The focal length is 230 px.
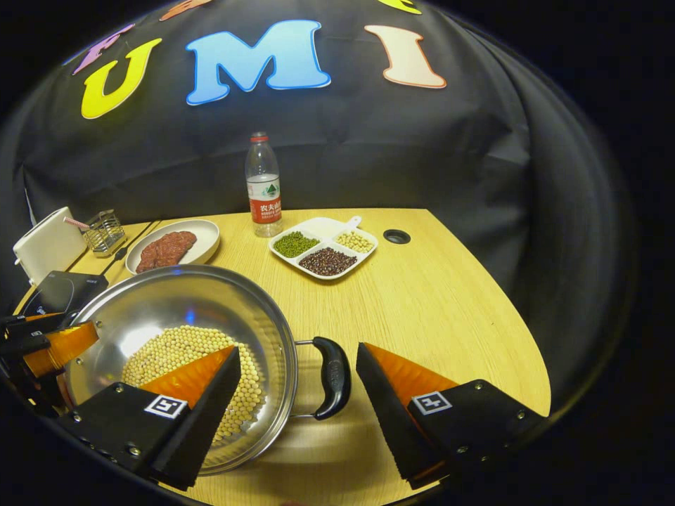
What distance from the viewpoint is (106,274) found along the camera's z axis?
273 mm

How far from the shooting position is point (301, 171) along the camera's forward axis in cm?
49.7

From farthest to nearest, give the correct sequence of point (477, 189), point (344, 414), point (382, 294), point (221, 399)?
1. point (477, 189)
2. point (382, 294)
3. point (344, 414)
4. point (221, 399)

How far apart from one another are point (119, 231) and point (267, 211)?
426 millimetres

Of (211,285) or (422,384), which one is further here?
(211,285)

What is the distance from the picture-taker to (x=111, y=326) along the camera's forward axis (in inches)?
5.96

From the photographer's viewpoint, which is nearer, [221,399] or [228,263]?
[221,399]

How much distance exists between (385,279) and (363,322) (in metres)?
0.09

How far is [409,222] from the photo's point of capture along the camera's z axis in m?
0.50

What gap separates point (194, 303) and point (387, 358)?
22.9 cm

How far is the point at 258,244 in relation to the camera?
1.345ft

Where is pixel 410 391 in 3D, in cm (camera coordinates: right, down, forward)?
(4.0, 7.4, 8.6)

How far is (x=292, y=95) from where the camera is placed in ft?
1.27

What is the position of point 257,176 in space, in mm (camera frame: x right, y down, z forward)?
(-136, -157, 359)

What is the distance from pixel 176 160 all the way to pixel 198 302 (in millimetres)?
462

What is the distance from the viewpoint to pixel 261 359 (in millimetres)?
192

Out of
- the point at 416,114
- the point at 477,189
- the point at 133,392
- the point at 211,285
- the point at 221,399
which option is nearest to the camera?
the point at 133,392

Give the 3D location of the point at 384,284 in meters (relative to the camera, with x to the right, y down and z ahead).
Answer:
(0.071, 0.052, 0.324)

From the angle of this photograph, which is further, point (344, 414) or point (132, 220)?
point (132, 220)

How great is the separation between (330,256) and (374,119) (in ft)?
1.26

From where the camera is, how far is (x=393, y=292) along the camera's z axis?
0.31 meters

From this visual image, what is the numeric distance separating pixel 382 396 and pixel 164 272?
0.27 m

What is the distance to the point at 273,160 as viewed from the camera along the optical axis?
363mm
